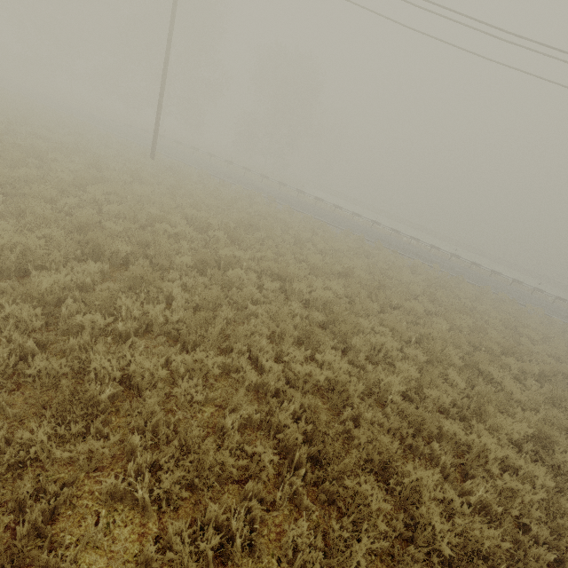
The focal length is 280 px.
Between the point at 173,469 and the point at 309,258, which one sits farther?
the point at 309,258

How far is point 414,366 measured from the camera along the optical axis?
673 cm

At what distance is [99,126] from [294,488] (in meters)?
29.8

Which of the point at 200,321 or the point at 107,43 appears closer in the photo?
the point at 200,321

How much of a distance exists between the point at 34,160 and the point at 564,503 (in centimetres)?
1617

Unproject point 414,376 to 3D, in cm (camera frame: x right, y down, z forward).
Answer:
(286, 202, 620)

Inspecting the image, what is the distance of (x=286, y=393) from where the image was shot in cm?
454

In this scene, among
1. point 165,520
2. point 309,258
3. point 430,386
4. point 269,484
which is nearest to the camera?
point 165,520

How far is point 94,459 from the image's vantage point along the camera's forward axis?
287cm

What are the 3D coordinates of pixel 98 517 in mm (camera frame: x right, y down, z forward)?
(-1774, 2231, 2709)

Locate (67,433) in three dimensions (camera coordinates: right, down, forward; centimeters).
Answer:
(-221, 153, 290)

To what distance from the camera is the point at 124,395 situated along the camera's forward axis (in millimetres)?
3799

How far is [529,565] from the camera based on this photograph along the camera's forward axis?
3225mm

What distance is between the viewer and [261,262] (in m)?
9.13

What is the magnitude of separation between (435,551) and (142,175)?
49.3 ft

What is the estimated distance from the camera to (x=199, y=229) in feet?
33.1

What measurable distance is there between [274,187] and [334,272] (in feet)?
73.8

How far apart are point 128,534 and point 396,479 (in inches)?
131

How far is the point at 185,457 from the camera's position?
3.35m

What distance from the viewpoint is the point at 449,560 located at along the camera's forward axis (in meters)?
3.15

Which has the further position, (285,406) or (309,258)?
(309,258)

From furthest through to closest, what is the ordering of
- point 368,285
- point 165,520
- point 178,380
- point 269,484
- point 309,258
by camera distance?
point 368,285 > point 309,258 > point 178,380 > point 269,484 > point 165,520
